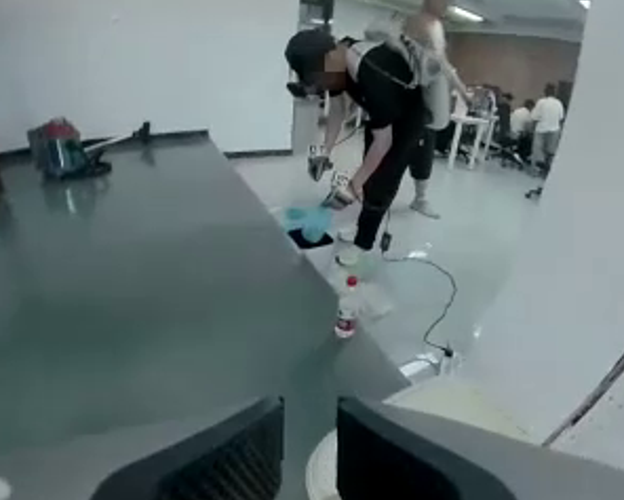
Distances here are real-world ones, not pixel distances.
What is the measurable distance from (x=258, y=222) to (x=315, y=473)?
4.982 feet

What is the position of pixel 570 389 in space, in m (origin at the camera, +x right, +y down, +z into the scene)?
(0.396, 0.215, 0.387)

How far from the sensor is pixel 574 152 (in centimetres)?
34.4

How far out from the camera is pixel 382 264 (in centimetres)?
206.6

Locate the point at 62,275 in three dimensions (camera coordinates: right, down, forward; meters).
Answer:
(-1.124, 0.117, 1.217)

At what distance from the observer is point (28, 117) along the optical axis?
8.694ft

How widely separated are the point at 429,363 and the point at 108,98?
12.731 feet

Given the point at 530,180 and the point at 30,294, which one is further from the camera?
the point at 530,180

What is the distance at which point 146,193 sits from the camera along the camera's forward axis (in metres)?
2.072

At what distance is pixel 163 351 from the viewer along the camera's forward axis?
3.096 feet

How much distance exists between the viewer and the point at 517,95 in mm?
4111

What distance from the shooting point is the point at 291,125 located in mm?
3990

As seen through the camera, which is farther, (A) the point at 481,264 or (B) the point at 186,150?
(B) the point at 186,150

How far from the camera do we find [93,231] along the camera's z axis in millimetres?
1572

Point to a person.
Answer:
(376, 129)

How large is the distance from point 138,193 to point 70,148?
3.050ft

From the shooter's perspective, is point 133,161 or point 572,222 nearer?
point 572,222

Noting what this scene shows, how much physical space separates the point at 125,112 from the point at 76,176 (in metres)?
1.190
